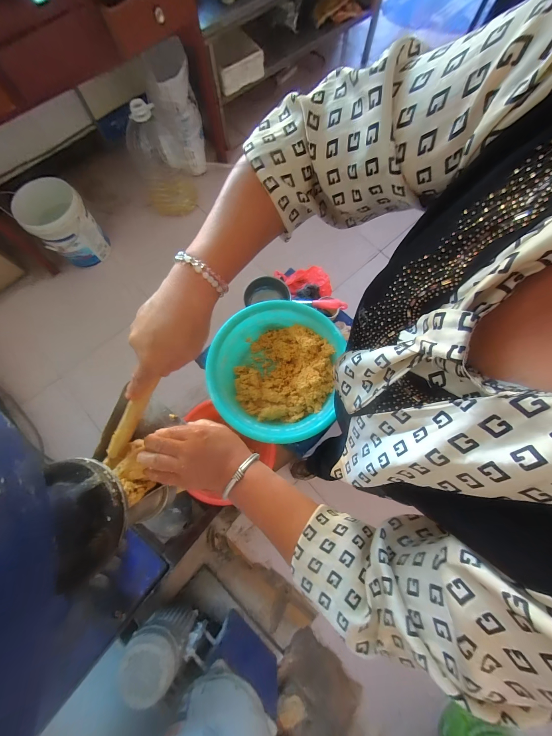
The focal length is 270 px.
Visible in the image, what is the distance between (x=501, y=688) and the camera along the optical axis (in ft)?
0.59

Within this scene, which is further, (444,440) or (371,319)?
(371,319)

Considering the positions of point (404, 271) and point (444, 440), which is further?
point (404, 271)

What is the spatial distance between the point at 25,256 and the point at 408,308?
7.610 feet

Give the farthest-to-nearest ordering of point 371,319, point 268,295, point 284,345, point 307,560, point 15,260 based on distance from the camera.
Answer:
point 15,260, point 268,295, point 284,345, point 307,560, point 371,319

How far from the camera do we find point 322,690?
1212 mm

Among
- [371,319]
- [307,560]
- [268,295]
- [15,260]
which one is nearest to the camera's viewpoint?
[371,319]

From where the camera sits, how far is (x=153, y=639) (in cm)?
86.6

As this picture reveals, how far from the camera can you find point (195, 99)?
63.10 inches

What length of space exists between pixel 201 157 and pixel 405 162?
7.210 ft

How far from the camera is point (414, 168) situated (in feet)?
0.72

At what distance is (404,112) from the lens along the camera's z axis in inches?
8.22

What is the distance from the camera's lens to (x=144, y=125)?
1.47 m

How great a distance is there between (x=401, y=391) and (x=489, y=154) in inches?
6.74

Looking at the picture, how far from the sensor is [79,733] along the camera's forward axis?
78.0 centimetres

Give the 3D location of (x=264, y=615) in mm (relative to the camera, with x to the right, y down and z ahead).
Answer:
(-52, 1143, 1236)

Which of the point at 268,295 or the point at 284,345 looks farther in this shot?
the point at 268,295

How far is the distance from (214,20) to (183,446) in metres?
2.04

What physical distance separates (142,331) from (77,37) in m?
1.59

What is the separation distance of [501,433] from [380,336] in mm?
122

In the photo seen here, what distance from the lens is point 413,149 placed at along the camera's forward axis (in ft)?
0.70

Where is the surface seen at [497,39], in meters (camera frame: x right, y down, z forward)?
(0.137, -0.203, 0.168)

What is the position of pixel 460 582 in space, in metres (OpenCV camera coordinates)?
(0.127, 0.147, 0.183)
